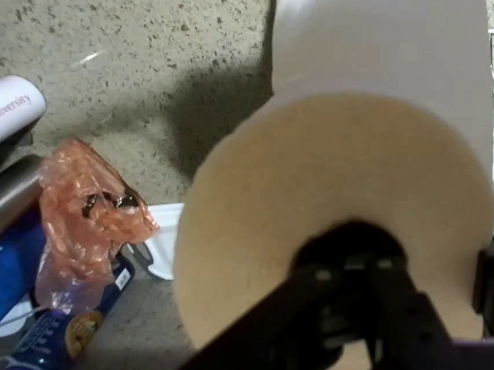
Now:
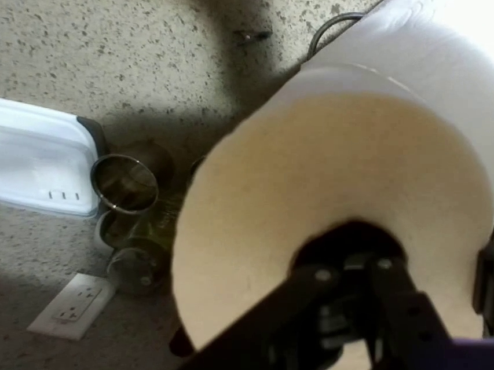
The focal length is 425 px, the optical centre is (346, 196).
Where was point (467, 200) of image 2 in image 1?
moved
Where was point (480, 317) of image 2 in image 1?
moved
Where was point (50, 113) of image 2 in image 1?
hidden
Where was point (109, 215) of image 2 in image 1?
hidden
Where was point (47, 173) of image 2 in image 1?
hidden
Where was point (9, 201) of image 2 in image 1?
hidden
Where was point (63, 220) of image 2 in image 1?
hidden
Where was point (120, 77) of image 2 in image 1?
hidden
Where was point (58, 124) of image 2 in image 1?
hidden
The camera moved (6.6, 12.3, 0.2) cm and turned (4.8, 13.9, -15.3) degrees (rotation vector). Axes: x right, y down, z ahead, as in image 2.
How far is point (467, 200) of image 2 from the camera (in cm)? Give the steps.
In image 1: it moved, so can't triangulate
Depth by eye ≈ 13.4 cm
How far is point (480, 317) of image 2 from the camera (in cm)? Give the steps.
In image 1: it moved, so can't triangulate
Depth by eye ≈ 14.9 cm
